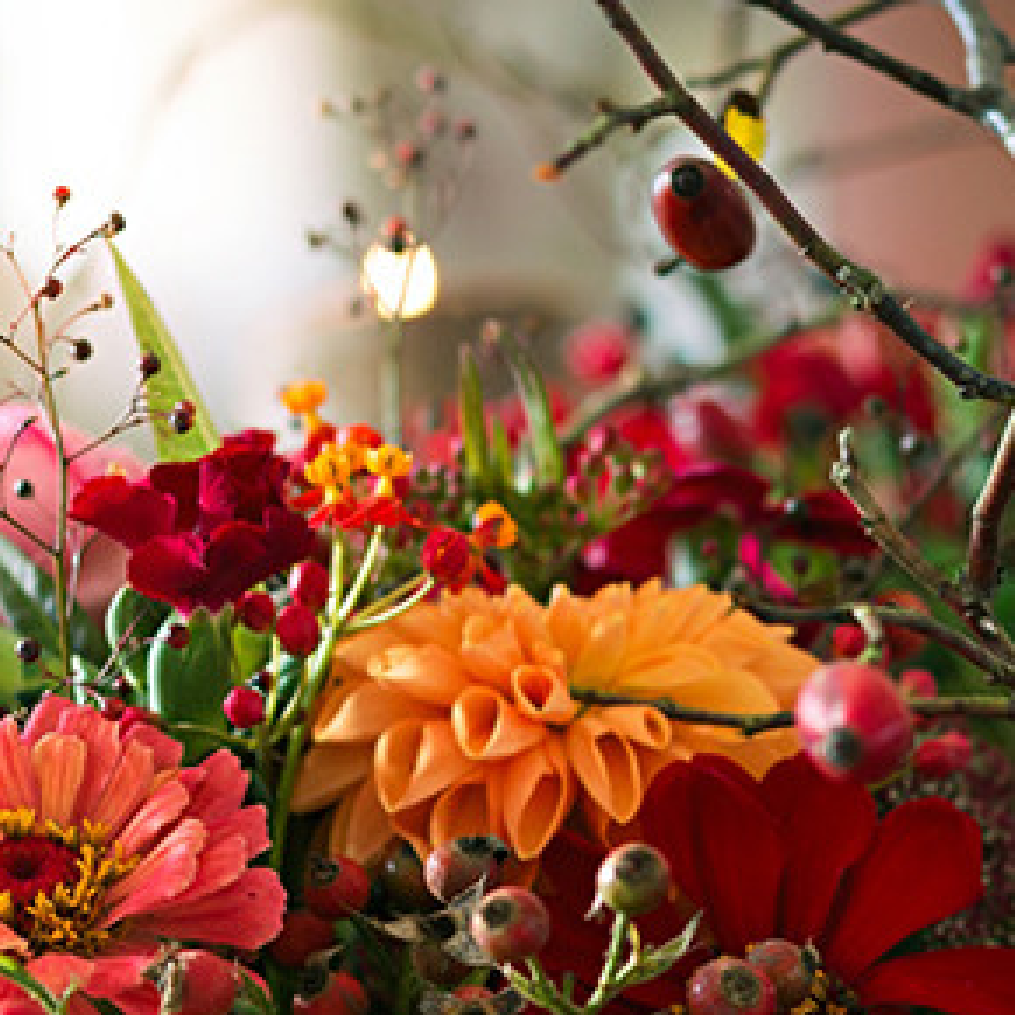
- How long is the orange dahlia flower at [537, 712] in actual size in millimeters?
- 69mm
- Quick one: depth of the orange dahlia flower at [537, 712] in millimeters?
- 465mm
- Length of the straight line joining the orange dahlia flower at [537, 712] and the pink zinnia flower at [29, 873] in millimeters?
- 75mm
